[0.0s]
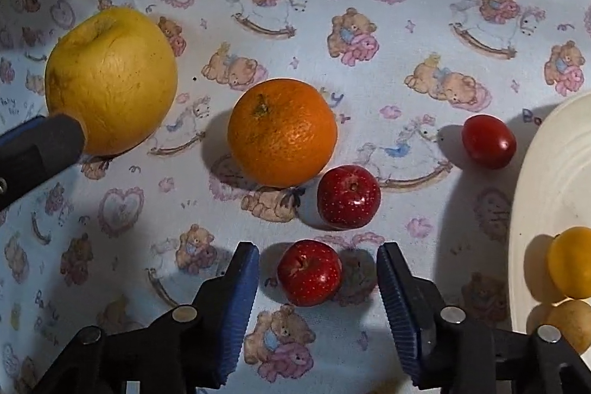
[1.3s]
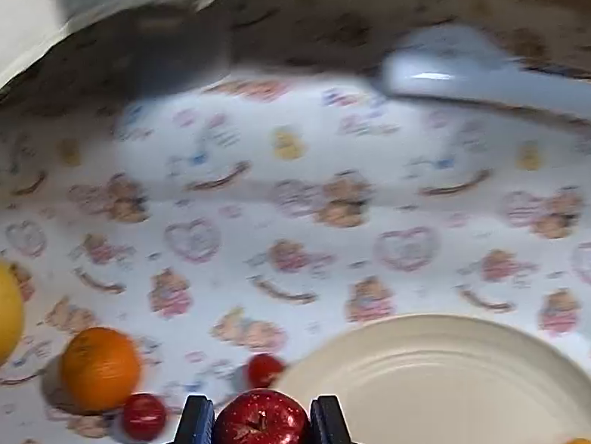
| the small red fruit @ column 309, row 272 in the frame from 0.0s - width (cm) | 2.5 |
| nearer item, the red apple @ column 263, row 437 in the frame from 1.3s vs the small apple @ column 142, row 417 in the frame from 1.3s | red apple |
